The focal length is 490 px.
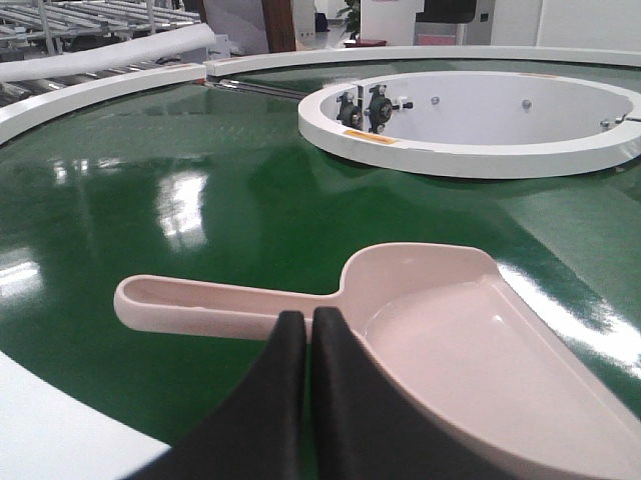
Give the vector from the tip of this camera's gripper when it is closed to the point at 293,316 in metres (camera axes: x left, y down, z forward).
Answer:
(0.003, -0.008, -0.012)

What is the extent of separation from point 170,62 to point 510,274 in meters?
1.640

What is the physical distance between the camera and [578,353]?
0.338m

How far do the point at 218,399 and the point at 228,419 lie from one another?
257 millimetres

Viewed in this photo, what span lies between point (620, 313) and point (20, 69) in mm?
1829

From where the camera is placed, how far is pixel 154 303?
0.822ft

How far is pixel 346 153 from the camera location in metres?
0.706

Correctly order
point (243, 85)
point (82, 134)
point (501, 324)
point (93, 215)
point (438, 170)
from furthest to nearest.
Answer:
point (243, 85) > point (82, 134) > point (438, 170) > point (93, 215) > point (501, 324)

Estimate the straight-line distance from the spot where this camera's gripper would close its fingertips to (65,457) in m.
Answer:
0.183

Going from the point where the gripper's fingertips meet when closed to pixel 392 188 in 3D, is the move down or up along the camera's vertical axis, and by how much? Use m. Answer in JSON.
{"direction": "up", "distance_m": 0.067}

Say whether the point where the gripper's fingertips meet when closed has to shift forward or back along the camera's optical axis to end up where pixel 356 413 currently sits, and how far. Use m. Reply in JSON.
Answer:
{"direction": "back", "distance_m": 0.047}

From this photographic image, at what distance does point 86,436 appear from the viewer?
0.254 m

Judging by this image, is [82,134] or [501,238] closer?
[501,238]

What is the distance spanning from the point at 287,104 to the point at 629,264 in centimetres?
76.9

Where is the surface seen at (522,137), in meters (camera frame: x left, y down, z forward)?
(-0.484, -0.181, 1.111)

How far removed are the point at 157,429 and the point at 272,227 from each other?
0.877 feet

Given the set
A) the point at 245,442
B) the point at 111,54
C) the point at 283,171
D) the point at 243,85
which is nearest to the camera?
the point at 245,442

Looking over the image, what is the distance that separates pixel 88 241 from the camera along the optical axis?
20.20 inches

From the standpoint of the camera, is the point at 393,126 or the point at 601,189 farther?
the point at 393,126

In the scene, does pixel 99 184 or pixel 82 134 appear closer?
pixel 99 184

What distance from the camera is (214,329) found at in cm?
25.0

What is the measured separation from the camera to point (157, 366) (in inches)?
13.43

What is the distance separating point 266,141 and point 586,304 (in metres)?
0.551

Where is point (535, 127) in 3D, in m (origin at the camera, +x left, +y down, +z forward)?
(-0.499, -0.198, 1.082)

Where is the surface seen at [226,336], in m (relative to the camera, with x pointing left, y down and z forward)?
(0.041, 0.061, 0.255)

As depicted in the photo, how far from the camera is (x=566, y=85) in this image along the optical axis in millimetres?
1012

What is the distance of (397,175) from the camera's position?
656mm
